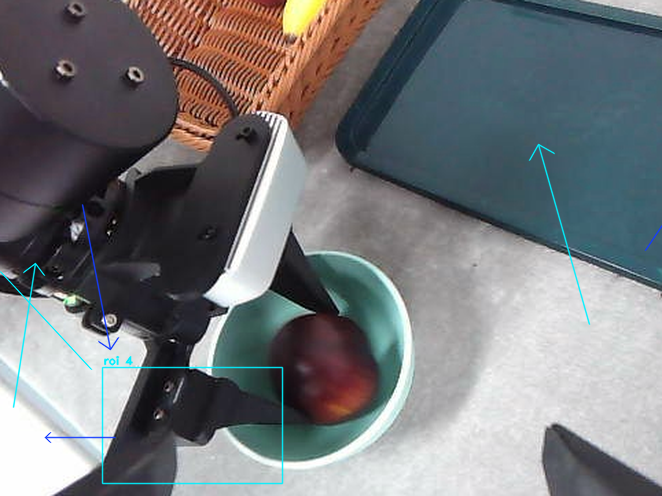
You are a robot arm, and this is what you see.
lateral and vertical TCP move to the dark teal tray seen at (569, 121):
Right 129 millimeters and up 35 millimeters
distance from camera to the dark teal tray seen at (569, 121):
384 millimeters
